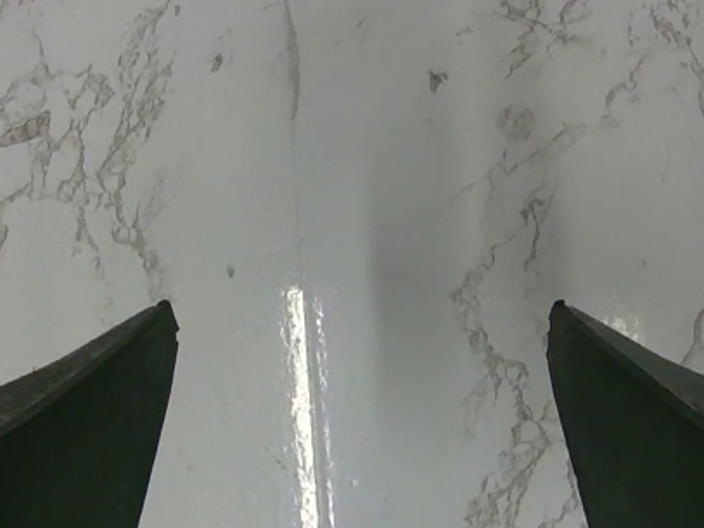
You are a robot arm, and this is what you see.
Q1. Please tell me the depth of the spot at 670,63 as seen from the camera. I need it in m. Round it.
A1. 0.22 m

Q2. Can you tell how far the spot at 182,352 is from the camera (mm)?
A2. 258 mm

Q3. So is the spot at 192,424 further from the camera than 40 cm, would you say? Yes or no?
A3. No

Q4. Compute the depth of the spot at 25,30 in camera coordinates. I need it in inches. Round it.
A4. 11 in

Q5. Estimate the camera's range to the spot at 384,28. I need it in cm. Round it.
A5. 24 cm

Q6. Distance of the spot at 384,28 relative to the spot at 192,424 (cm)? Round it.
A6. 16 cm

